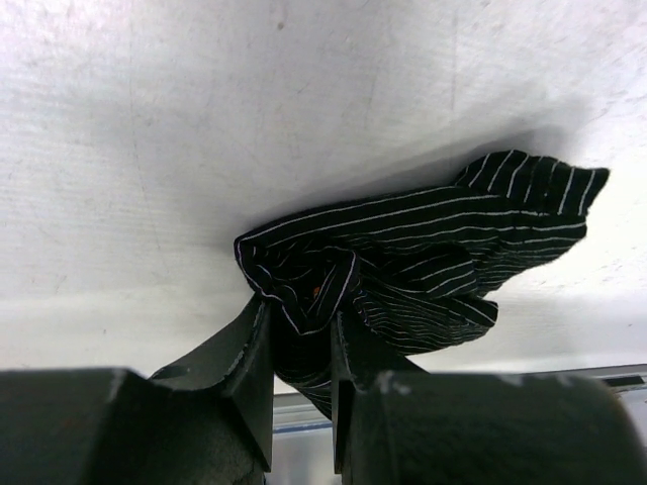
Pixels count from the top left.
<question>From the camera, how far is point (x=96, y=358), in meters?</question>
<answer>0.192 m</answer>
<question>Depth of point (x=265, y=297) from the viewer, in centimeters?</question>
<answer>12.7 cm</answer>
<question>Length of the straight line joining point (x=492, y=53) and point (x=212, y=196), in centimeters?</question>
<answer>8.7 cm</answer>
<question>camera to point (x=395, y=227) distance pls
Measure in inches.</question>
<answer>5.1 in</answer>
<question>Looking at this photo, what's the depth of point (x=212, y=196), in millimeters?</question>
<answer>122 mm</answer>
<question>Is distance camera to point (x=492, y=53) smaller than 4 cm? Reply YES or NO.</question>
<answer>NO</answer>
